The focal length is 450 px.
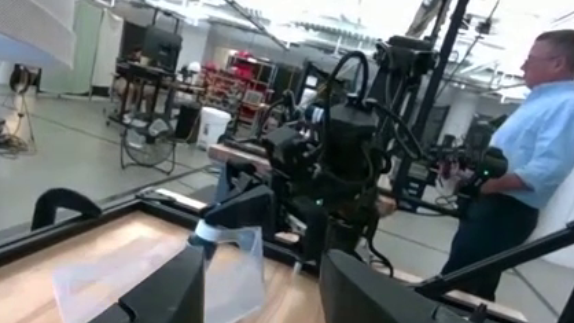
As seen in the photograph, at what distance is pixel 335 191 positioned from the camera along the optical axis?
1.802 ft

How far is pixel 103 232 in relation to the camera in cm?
70.3

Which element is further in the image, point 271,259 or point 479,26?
point 479,26

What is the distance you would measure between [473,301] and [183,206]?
0.579 metres

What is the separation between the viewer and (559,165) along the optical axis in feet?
5.976

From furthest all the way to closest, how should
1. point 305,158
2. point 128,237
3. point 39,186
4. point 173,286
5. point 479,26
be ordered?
point 479,26 → point 39,186 → point 128,237 → point 305,158 → point 173,286

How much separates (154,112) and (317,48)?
7.024 ft

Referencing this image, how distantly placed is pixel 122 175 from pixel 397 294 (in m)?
4.689

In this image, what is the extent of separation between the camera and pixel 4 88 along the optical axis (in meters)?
5.477

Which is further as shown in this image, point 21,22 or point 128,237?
point 128,237

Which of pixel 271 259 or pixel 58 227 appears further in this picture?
pixel 271 259

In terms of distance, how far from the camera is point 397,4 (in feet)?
17.515

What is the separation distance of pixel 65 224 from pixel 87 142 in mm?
4962

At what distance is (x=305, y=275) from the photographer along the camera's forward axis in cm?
78.9

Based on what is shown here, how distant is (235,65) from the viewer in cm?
555.7

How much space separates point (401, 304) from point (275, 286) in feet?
2.150

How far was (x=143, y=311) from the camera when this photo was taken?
67 mm

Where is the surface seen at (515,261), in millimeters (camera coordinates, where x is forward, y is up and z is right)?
(741, -161, 359)

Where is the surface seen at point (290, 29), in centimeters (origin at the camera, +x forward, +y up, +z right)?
(559.6, 159.8, 1.9)

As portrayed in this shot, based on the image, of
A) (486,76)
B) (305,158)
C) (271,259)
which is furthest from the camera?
(486,76)

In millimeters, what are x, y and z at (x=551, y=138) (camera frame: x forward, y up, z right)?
(1825, 83, 993)

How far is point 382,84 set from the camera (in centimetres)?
70.0

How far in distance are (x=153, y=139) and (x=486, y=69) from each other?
12.287 ft
